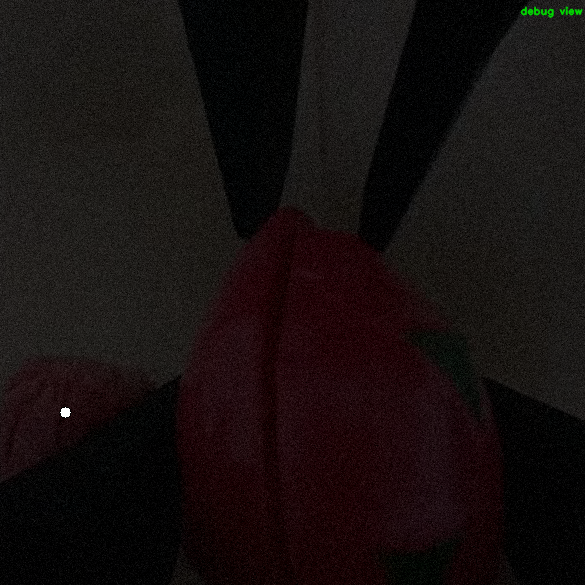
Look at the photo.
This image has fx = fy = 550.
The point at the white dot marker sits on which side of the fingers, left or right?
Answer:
left
